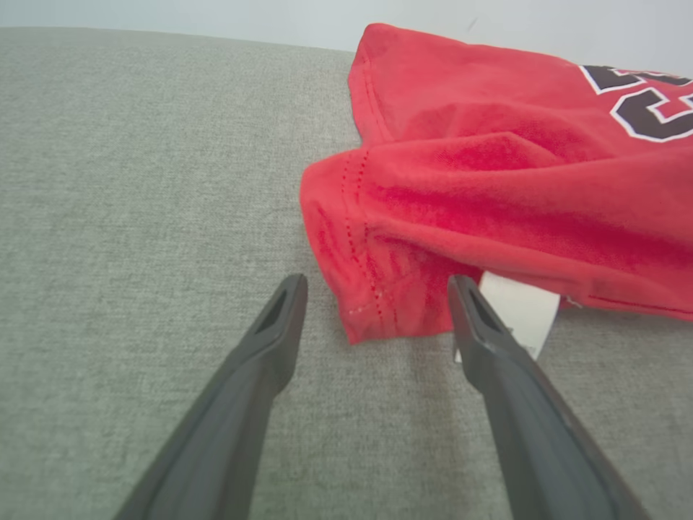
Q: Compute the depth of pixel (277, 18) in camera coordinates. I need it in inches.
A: 17.4
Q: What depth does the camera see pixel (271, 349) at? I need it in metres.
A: 0.081
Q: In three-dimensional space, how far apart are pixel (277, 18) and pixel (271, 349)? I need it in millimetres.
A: 495
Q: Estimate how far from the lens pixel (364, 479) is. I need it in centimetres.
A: 9.7
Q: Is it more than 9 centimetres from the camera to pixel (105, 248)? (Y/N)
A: Y
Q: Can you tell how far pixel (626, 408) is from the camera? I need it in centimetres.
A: 11.3
